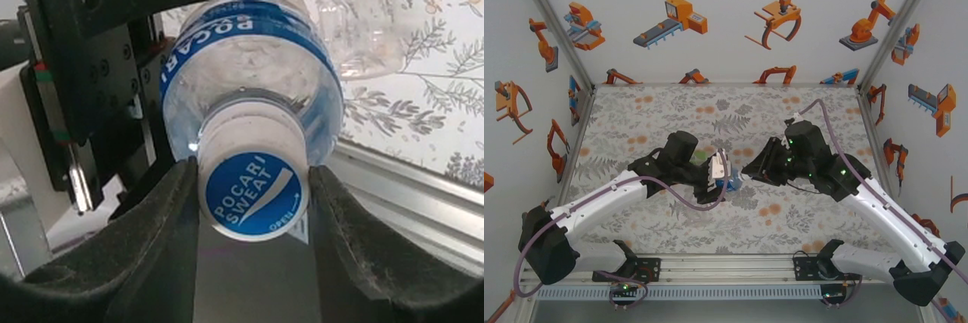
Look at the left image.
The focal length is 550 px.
Query: tool tip to the cap near (253, 196), distance please
Result: 1.2 cm
